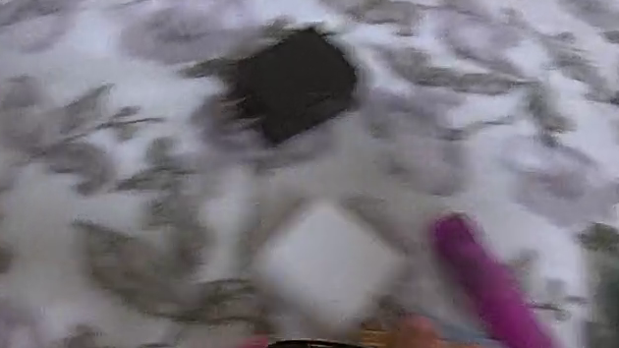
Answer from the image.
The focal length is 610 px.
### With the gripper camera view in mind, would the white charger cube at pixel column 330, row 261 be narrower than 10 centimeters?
yes

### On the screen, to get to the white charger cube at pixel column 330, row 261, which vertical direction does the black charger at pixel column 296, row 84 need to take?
down

